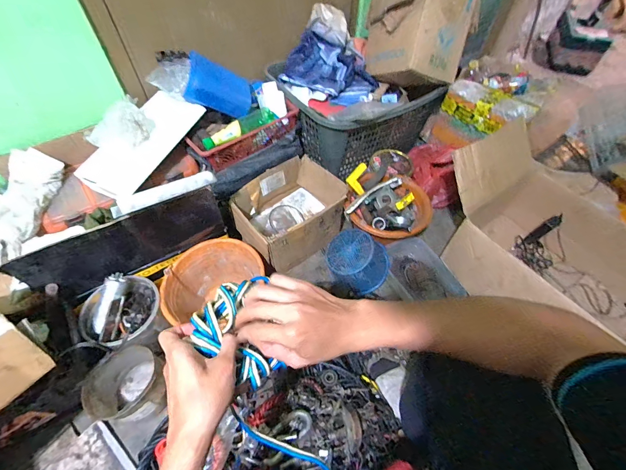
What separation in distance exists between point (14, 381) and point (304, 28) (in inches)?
46.02

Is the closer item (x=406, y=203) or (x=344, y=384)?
(x=344, y=384)

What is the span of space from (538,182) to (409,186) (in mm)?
364

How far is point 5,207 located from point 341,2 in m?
1.16

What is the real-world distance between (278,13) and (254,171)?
1.673 feet

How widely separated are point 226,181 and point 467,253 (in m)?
0.71

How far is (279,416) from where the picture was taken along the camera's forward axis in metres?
0.59

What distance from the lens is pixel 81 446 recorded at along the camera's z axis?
26.70 inches

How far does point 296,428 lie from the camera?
585mm

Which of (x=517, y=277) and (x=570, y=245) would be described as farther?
(x=570, y=245)

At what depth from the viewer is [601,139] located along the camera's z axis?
47.74 inches

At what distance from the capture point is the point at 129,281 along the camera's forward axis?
74.1cm

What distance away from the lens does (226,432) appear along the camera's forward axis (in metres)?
0.65

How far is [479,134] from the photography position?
977 millimetres

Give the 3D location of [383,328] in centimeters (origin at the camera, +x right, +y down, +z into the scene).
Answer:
(7.9, 10.4, 34.0)

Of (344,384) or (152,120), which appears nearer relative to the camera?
(344,384)

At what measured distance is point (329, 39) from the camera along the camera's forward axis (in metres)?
1.03

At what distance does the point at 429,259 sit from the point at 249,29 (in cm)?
90.7

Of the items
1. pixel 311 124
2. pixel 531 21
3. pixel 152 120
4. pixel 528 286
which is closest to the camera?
pixel 528 286

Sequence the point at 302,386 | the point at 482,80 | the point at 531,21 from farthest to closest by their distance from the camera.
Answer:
1. the point at 531,21
2. the point at 482,80
3. the point at 302,386

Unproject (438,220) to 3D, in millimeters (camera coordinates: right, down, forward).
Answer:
(455, -54, 1106)

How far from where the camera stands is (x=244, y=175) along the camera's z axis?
91.3 cm

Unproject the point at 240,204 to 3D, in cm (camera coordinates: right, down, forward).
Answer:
(-21.1, -8.9, 88.6)
